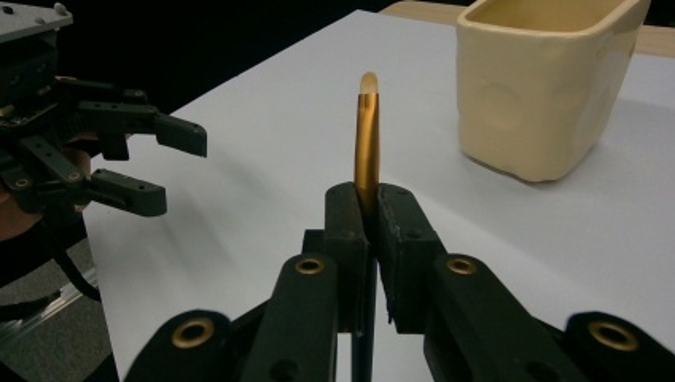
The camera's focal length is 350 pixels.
The point at (567, 21) and the cream square cup at (540, 88): distance? Roughly 82mm
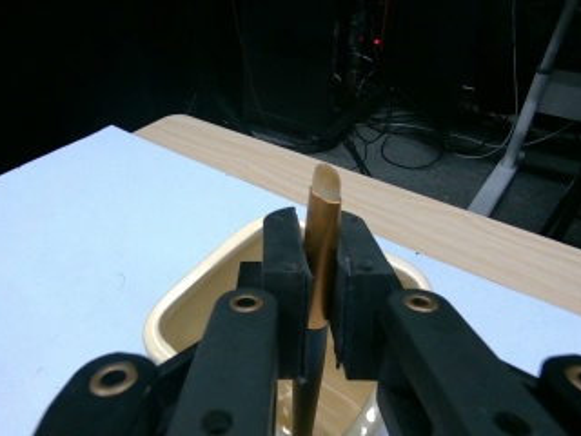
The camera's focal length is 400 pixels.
The cup at (191, 304) and the point at (200, 191): distance? Roughly 250mm
